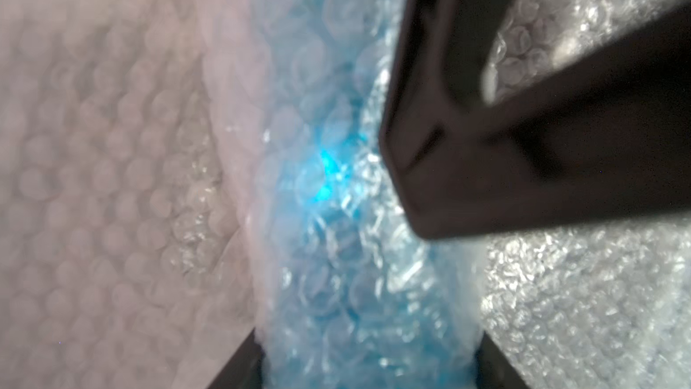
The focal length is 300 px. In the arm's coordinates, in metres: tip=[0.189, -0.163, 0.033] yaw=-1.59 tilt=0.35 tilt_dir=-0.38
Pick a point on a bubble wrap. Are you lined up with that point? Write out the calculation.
Bubble wrap: pixel (101, 292)
Going straight down, the gripper lands at: (361, 285)
Offset right in the picture ≈ -0.091 m
Offset up in the picture ≈ 0.004 m
Picture right, in the arm's axes = (cos(yaw), sin(yaw)) = (cos(-1.59), sin(-1.59)) = (-0.019, -1.000)
Picture up, in the arm's axes = (-sin(yaw), cos(yaw)) = (1.000, -0.019)
Move = offset right × picture right + offset up × picture up = -0.091 × (-0.019, -1.000) + 0.004 × (1.000, -0.019) = (0.006, 0.091) m
New position = tip + move = (0.189, -0.163) + (0.006, 0.091) = (0.195, -0.072) m
Length of the move = √(0.006² + 0.091²) = 0.091 m
Lined up (within 0.02 m)? 0.091 ≥ 0.02, so no
